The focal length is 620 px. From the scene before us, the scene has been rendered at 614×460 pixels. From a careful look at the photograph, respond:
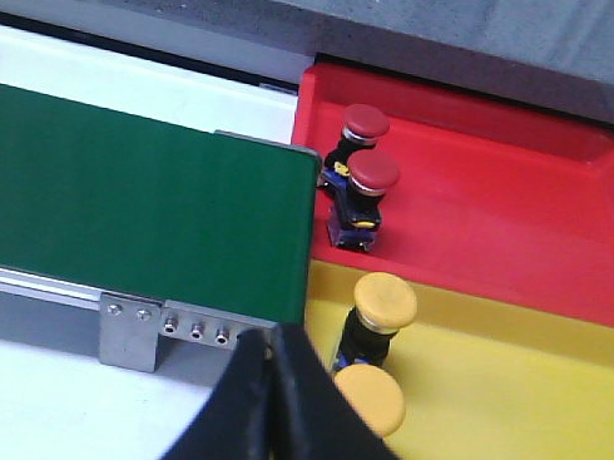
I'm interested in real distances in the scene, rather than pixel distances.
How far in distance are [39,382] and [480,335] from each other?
29.3 cm

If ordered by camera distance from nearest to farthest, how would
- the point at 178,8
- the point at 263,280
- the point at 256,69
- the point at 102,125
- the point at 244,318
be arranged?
the point at 244,318 → the point at 263,280 → the point at 102,125 → the point at 178,8 → the point at 256,69

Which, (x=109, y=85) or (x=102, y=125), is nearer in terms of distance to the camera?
(x=102, y=125)

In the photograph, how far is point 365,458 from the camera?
0.245 feet

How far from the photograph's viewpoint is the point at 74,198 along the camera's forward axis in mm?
360

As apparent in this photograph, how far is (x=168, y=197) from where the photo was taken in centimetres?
37.8

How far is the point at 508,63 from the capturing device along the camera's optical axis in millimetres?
559

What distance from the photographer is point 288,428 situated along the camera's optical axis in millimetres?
86

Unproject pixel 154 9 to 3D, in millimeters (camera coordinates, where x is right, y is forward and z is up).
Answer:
(-138, 548, 200)

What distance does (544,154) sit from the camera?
0.63 meters

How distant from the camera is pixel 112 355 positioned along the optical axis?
362 mm

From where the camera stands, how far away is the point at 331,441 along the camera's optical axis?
3.08 inches

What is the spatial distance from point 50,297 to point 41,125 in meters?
0.13

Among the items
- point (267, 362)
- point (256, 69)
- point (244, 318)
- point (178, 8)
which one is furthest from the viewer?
point (256, 69)

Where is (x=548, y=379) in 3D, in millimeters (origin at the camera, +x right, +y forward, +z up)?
(164, 439, -101)

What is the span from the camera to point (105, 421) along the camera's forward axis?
349mm

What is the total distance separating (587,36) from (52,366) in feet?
1.86

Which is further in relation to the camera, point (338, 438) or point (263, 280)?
point (263, 280)

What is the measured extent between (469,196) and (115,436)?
0.36 m

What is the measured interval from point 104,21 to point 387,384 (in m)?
0.44

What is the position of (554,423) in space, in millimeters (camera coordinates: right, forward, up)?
(159, 416, -124)

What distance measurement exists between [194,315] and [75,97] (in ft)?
0.97

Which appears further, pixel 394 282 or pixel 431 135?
pixel 431 135
